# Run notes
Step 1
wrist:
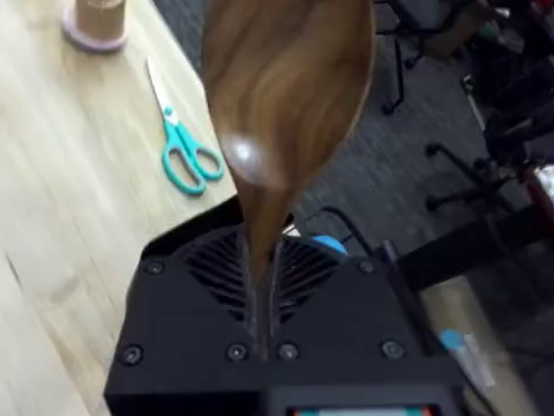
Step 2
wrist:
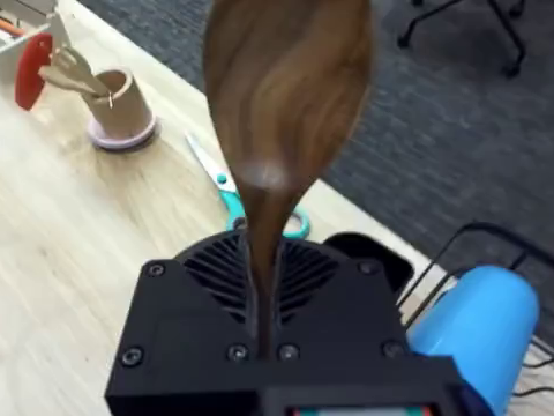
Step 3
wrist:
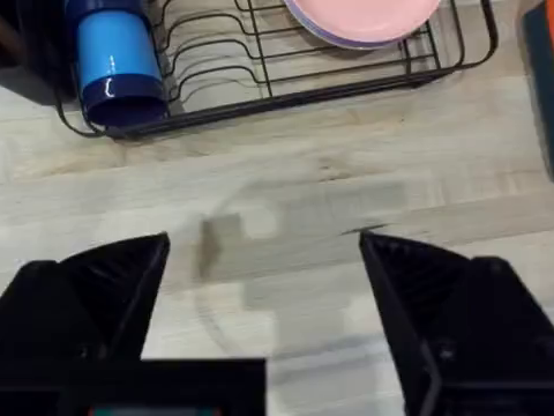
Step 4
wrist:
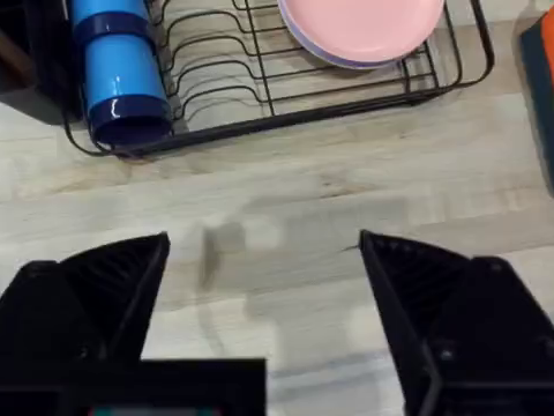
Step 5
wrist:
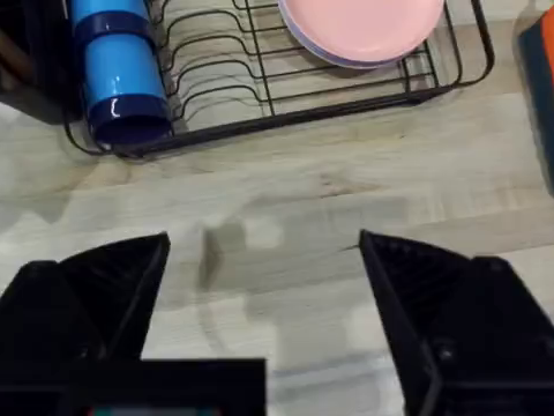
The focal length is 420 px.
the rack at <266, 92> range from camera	0.47m
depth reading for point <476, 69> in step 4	0.50m
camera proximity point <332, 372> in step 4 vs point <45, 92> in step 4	point <45, 92> in step 4
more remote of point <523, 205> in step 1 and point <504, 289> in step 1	point <523, 205> in step 1
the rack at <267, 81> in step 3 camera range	0.46m
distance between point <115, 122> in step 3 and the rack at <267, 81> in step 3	0.17m
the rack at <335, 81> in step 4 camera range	0.48m
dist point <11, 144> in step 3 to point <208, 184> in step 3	0.21m
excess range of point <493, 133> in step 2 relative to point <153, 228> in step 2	1.36m
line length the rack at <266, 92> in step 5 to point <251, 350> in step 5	0.28m
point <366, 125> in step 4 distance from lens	0.48m
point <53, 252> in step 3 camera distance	0.42m
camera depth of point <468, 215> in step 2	1.52m
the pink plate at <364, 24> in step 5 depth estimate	0.45m
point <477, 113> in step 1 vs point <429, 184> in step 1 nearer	point <429, 184> in step 1
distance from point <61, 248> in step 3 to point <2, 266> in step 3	0.06m
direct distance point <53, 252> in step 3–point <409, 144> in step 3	0.40m
